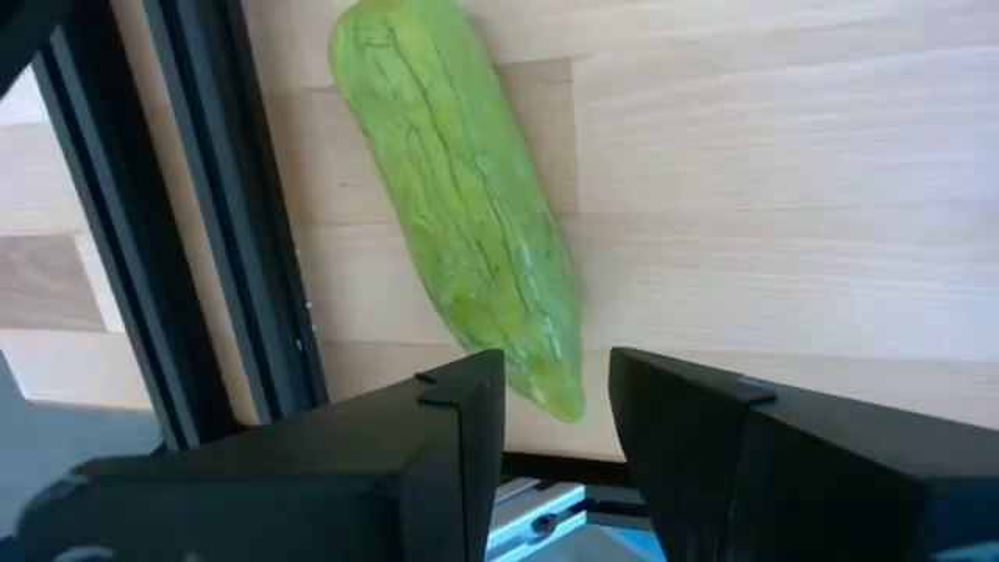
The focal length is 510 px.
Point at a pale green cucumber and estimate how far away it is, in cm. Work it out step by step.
Pixel: (461, 194)
Endpoints: (405, 238), (539, 179)
Apparent span = √((539 − 405)² + (238 − 179)²) = 146 px
Physical span ≈ 4.2 cm
Distance from the camera = focal length × physical span ÷ apparent span = 510 × 4.2 ÷ 146 = 14.7 cm
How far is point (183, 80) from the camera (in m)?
0.162
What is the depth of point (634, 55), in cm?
14.4
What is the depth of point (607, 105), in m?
0.150
